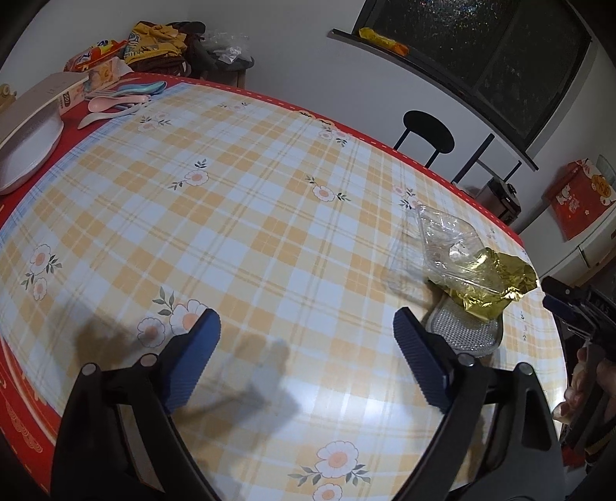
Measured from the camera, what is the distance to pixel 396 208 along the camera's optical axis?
35.3cm

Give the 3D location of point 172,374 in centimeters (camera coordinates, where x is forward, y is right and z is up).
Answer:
(6.3, -4.5, -4.2)

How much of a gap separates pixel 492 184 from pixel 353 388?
138.0 cm

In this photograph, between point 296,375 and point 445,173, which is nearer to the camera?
point 296,375

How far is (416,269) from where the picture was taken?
11.45 inches

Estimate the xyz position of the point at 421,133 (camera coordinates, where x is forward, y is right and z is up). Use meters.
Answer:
(0.836, 0.480, 0.490)

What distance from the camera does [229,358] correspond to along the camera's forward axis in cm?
17.2

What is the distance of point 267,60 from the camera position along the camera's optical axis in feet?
2.909

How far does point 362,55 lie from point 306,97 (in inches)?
14.52

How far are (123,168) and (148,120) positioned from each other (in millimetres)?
141

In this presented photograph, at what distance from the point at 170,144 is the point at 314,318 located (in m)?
0.311

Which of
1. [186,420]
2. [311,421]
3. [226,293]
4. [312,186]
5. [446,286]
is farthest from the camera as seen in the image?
[312,186]

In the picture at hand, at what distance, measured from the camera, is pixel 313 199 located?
11.93 inches

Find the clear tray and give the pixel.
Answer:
(448,239)

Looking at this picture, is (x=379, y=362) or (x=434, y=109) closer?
(x=379, y=362)

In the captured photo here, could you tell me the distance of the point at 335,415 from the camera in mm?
168

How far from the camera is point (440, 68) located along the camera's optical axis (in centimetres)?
85.3

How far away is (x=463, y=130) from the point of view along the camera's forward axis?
101.9 cm
